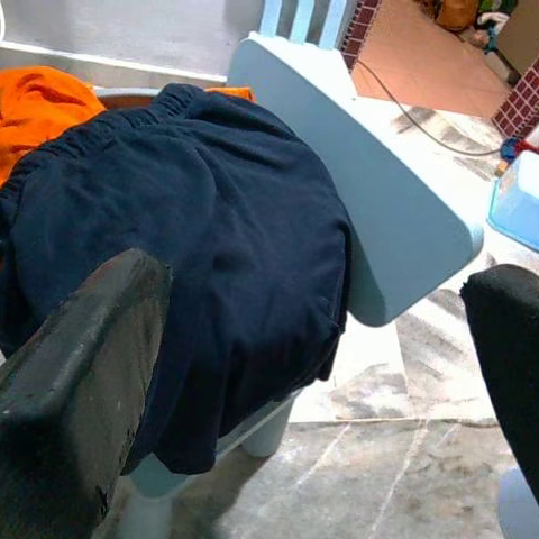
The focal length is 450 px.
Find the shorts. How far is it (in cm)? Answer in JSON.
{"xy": [183, 247], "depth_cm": 33.0}
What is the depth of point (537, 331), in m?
0.075
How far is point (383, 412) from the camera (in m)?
1.004
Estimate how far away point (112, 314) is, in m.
0.071
